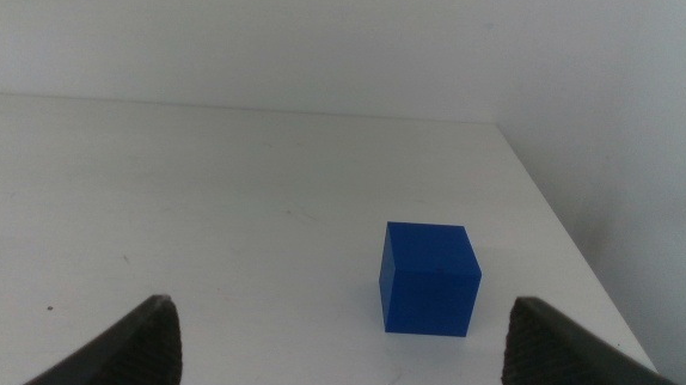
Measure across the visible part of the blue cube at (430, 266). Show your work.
Actual size ≈ 6.9 cm
Edges: (427, 333), (433, 225)
Size in pixels = √((433 − 427)² + (333 − 225)²) = 108 px
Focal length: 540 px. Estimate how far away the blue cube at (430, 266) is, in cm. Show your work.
Distance = focal length × actual size ÷ size in pixels = 540 × 6.9 ÷ 108 = 34.5 cm
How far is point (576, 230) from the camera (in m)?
0.71
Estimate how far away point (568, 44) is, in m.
0.61
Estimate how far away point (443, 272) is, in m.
0.32
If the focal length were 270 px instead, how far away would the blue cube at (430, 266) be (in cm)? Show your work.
Distance = focal length × actual size ÷ size in pixels = 270 × 6.9 ÷ 108 = 17.2 cm
